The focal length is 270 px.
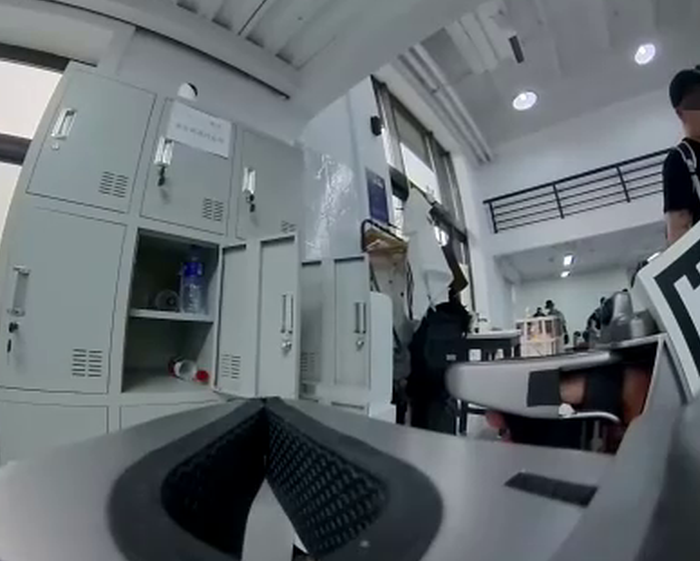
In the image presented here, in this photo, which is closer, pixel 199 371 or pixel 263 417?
pixel 263 417

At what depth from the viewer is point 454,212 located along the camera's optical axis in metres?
5.601

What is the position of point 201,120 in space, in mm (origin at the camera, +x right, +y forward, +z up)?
(-450, 704, 529)

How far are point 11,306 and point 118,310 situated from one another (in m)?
0.250

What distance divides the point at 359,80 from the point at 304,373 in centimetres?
176.4

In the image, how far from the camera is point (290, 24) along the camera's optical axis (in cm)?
131.1

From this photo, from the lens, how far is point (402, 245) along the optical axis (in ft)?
5.681

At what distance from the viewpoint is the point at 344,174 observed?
138.9 cm

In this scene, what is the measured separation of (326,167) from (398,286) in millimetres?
922

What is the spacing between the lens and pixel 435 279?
157.3 centimetres

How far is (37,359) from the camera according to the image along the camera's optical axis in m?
0.319

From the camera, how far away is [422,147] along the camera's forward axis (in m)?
4.915

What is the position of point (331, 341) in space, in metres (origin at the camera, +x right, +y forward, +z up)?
(-0.053, 0.874, -0.194)

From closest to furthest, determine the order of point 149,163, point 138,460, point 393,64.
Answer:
point 138,460
point 149,163
point 393,64

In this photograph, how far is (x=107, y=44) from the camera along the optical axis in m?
0.728

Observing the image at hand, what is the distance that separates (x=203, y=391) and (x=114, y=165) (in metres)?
0.661

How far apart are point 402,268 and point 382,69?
370.7 cm

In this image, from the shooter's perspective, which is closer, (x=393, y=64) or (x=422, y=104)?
(x=393, y=64)

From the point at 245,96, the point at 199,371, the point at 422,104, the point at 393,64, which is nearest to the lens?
the point at 199,371

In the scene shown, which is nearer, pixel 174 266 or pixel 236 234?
pixel 236 234

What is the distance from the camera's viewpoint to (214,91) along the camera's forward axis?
1235 millimetres

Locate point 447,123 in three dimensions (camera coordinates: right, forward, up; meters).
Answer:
(2.127, 5.220, 3.075)

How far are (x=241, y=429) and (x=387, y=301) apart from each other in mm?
1227
